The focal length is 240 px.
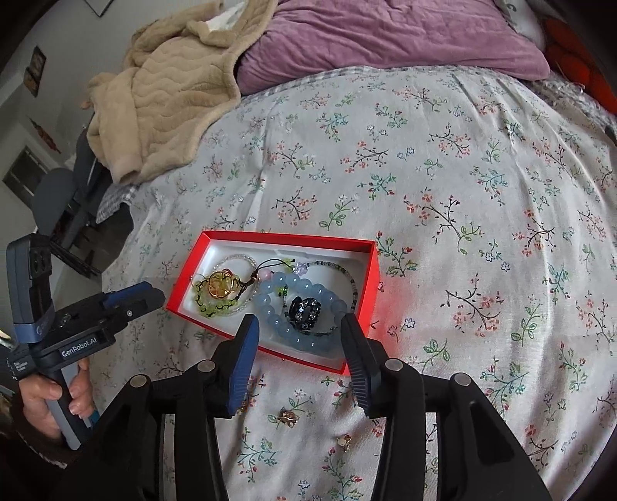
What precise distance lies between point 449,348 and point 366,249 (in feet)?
0.329

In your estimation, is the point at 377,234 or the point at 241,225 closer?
the point at 377,234

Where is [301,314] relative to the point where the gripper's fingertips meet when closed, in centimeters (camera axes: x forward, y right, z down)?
(3.6, -0.1, 0.2)

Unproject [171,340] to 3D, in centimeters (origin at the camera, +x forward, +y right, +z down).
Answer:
(25.0, -16.2, 10.0)

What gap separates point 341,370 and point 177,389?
0.092 meters

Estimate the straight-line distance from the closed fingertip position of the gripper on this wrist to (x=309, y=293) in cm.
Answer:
5.0

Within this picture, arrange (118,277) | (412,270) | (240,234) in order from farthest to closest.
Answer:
(118,277)
(240,234)
(412,270)

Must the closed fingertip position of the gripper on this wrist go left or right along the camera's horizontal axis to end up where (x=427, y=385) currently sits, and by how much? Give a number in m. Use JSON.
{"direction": "right", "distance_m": 0.043}

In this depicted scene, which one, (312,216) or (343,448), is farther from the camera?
(312,216)

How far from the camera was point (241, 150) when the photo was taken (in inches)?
14.03

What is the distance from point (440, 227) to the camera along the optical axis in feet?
0.627

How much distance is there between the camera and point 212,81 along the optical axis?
43.7 centimetres

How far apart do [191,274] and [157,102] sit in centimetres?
69.0

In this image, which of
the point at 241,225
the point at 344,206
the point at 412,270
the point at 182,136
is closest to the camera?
the point at 412,270

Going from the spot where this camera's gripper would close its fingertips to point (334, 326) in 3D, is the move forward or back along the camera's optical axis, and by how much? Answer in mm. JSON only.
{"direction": "forward", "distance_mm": 29}

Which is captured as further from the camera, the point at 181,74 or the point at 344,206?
the point at 181,74

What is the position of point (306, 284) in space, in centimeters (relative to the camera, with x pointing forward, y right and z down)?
(18.0, 0.4, 1.8)

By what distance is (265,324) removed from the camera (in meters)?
0.182

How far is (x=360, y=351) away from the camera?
0.084 m

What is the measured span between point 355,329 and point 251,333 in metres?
0.046

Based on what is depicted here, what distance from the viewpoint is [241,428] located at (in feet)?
0.568

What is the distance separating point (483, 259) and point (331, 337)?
5.87 inches

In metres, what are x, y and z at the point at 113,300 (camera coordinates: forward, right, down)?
(0.183, -0.192, 0.041)

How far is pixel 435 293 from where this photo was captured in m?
0.169

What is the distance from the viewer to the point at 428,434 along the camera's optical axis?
118mm

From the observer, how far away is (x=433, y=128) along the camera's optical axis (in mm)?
231

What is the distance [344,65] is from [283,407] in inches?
23.65
